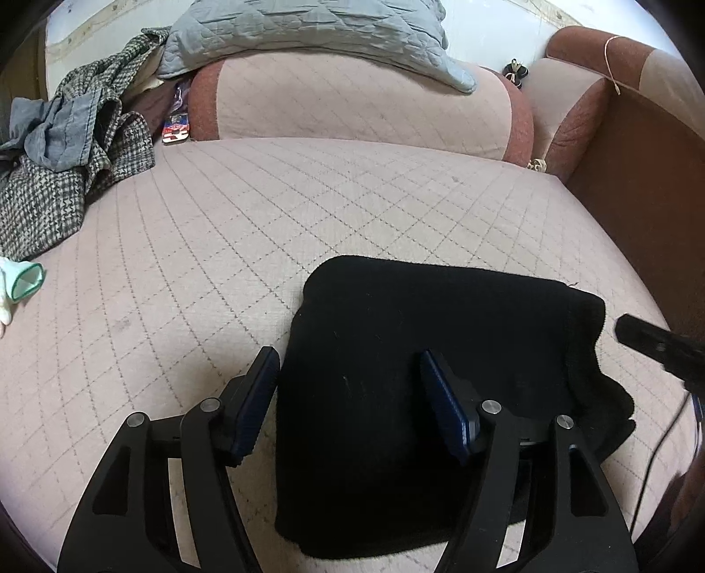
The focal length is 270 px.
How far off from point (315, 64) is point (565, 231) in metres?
0.531

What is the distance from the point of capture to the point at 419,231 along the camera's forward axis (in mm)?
262

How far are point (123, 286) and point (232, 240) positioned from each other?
0.376 feet

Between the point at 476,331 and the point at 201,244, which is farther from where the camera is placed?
the point at 201,244

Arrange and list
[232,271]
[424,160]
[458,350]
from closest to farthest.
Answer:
[458,350], [232,271], [424,160]

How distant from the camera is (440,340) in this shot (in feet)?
0.410

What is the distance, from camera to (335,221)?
10.22 inches

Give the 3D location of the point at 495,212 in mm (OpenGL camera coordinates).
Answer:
(191, 99, -306)

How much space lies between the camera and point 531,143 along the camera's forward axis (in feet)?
1.569

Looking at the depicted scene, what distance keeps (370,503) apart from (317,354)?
70mm

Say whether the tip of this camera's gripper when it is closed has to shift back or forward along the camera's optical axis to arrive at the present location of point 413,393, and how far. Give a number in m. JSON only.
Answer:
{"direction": "back", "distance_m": 0.024}

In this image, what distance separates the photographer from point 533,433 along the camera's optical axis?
0.060 meters

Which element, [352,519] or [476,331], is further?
[476,331]

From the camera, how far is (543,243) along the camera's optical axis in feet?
0.911

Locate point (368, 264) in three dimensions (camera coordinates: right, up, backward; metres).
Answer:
(0.012, 0.014, -0.157)

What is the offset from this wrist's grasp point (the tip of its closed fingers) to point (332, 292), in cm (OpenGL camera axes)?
(-0.8, 3.3, -1.1)

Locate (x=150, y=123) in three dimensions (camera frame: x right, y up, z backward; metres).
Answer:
(-0.394, 0.329, -0.358)

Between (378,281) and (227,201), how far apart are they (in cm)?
21.9

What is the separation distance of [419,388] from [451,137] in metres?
0.536

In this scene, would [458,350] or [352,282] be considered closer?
[458,350]

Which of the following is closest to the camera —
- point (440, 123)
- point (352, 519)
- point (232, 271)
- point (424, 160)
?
point (352, 519)

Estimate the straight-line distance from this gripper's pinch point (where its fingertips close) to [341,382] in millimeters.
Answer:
21

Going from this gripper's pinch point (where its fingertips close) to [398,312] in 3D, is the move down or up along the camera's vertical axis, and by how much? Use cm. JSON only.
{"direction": "up", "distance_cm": 2.3}

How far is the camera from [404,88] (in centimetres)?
41.0

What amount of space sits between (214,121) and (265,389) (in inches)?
22.05

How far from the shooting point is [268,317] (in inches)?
7.19

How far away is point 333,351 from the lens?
119 millimetres
